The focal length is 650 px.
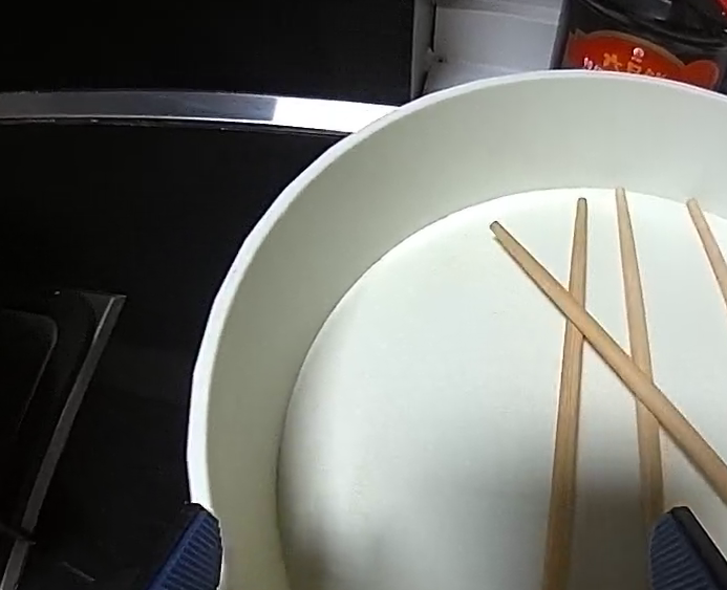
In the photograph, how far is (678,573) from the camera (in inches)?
3.56

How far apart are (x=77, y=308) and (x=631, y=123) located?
0.26 meters

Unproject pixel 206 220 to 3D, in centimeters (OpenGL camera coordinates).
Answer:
(-7.8, 3.7, -31.0)

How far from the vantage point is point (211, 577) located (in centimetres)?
10.1

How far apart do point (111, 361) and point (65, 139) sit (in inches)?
6.90

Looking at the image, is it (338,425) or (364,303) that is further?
(364,303)

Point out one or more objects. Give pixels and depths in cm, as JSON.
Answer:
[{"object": "plate", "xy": [270, 313], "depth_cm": 19.7}]

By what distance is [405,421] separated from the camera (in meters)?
0.21

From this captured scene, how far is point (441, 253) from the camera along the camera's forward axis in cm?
25.4

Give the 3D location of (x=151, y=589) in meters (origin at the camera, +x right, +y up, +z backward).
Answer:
(-0.031, -0.041, -0.082)

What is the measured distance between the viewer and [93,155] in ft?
1.14

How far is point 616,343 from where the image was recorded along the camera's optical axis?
0.22m

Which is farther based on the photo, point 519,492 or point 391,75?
point 391,75

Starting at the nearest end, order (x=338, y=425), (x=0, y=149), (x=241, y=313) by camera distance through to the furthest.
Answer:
(x=241, y=313) < (x=338, y=425) < (x=0, y=149)

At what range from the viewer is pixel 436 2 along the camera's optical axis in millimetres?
360

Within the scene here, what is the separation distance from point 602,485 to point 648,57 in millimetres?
184

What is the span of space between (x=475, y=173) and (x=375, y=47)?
4.15 inches

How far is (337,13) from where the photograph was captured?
0.30m
